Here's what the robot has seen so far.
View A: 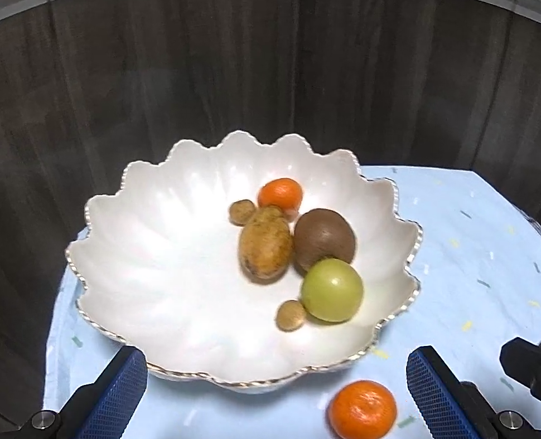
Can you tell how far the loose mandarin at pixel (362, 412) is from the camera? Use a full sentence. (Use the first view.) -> The loose mandarin at pixel (362, 412) lies at roughly 0.18 m from the camera.
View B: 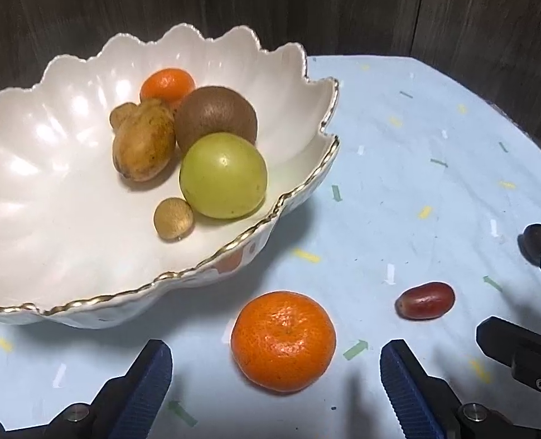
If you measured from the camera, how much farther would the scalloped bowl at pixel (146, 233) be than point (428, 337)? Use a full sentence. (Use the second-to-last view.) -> The additional distance from the camera to the scalloped bowl at pixel (146, 233), beyond point (428, 337), is 0.06 m.
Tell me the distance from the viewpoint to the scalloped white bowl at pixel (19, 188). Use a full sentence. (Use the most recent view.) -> The photo places the scalloped white bowl at pixel (19, 188) at a depth of 0.22 m.
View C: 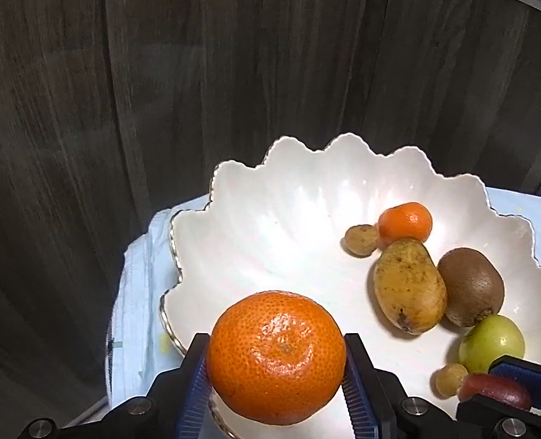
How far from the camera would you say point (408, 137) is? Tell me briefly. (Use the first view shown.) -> Point (408, 137) appears at a camera distance of 0.55 m.
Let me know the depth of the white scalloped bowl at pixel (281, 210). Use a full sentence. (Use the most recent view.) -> The range from the camera to the white scalloped bowl at pixel (281, 210) is 0.27 m.
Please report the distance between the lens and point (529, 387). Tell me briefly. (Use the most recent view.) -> The photo places point (529, 387) at a depth of 0.09 m.
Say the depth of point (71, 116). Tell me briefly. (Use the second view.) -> The camera's distance to point (71, 116) comes out to 0.26 m.
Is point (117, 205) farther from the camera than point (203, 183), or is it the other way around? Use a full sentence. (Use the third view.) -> From the camera's viewpoint, the farther of point (117, 205) and point (203, 183) is point (203, 183).
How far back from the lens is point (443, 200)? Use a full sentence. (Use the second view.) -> The estimated depth of point (443, 200) from the camera is 0.23 m.
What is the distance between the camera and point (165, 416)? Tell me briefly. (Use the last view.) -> The camera sees point (165, 416) at a depth of 0.07 m.
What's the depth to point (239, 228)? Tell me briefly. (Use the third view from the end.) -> The distance between the lens and point (239, 228) is 0.35 m.
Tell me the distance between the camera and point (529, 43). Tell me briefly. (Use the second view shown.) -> Point (529, 43) is at a depth of 0.30 m.
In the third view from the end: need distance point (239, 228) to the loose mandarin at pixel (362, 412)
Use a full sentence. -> The Euclidean distance from point (239, 228) to the loose mandarin at pixel (362, 412) measures 0.22 m.
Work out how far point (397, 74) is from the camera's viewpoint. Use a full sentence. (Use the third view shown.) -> Seen from the camera, point (397, 74) lies at a depth of 0.52 m.
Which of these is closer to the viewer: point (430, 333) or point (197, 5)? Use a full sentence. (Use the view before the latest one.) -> Comparing how far point (430, 333) and point (197, 5) are from the camera, the nearer is point (430, 333).
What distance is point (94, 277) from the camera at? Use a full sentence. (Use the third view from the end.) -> Seen from the camera, point (94, 277) lies at a depth of 0.24 m.
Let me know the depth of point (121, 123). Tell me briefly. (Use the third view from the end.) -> The camera's distance to point (121, 123) comes out to 0.44 m.
